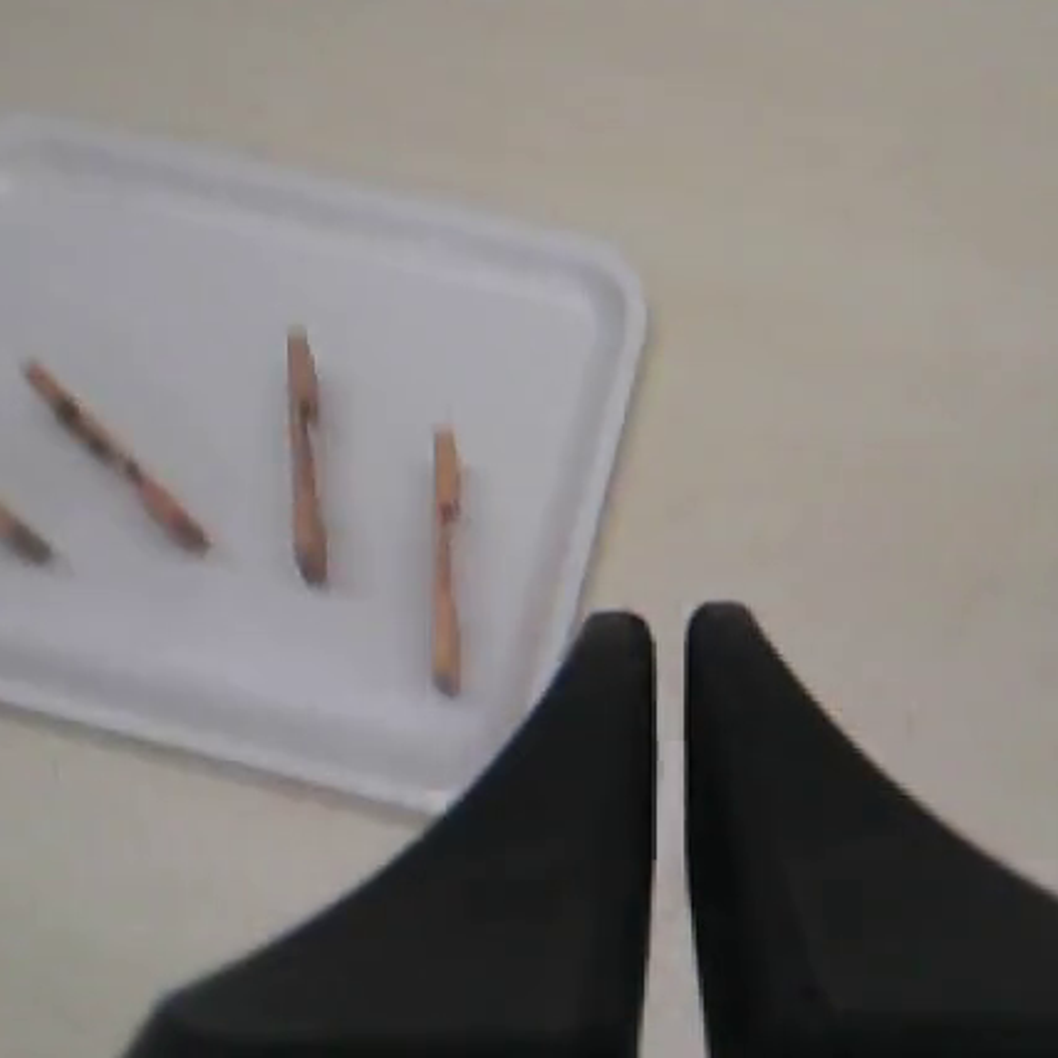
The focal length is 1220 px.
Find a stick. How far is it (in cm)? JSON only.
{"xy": [75, 419], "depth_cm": 40.5}
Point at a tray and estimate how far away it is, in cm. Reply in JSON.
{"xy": [154, 266], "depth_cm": 45.2}
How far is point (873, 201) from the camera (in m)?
0.473
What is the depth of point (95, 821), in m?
0.365
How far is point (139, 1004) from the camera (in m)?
0.343
